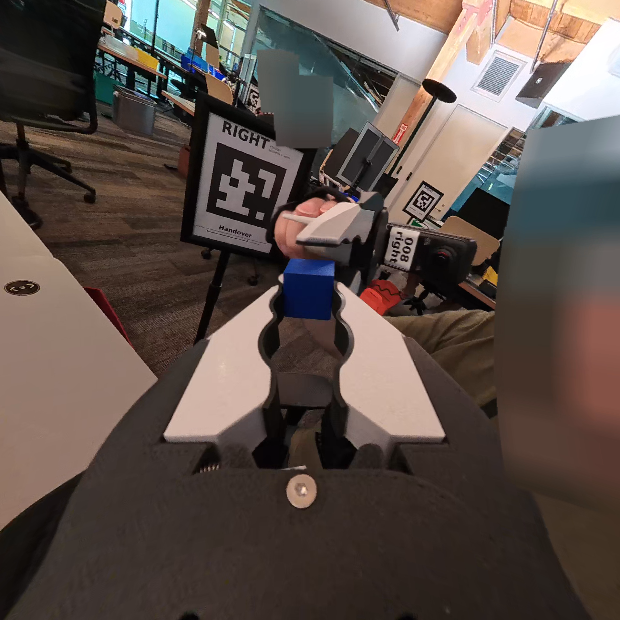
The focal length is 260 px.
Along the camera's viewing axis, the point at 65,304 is 0.39 m out.
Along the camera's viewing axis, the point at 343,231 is 0.16 m out.
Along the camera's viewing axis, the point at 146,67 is 2.97 m out.
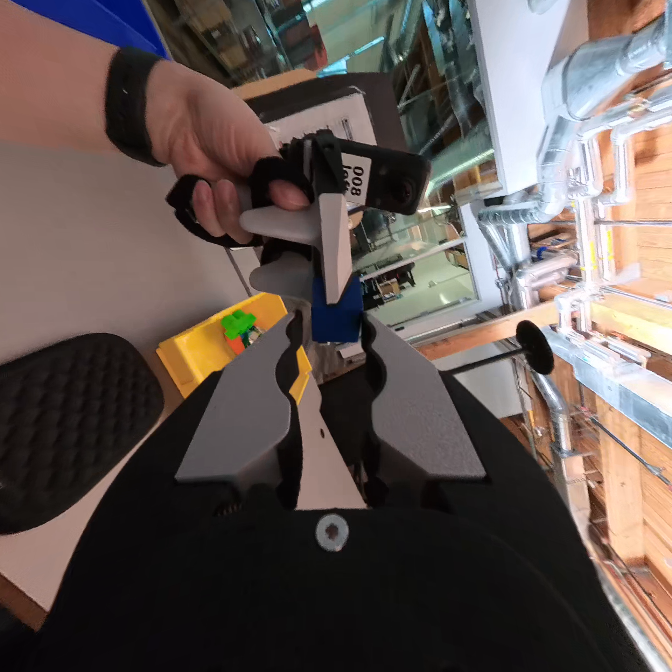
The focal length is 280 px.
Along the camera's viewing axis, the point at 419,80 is 4.84 m out.
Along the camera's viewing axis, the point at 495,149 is 2.55 m out.
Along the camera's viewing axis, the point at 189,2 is 2.67 m out.
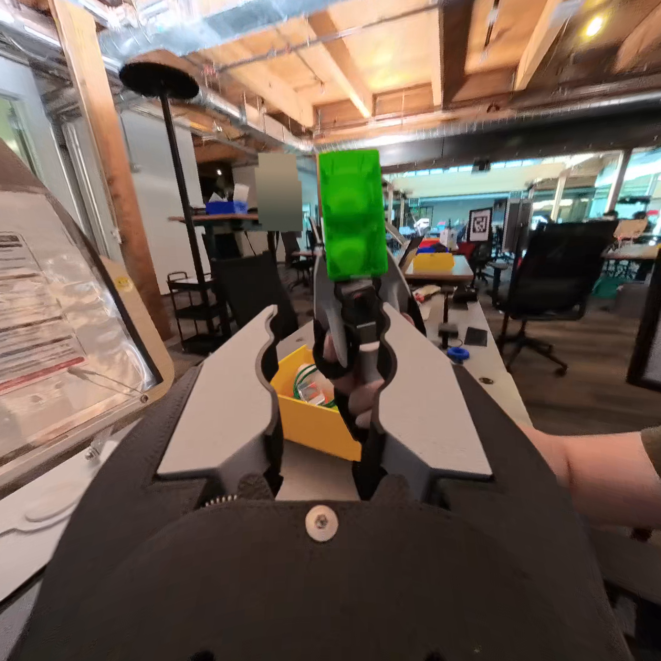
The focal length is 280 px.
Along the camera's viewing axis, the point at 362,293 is 0.22 m out.
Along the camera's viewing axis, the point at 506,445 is 0.07 m out.
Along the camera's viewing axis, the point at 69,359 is 0.35 m out.
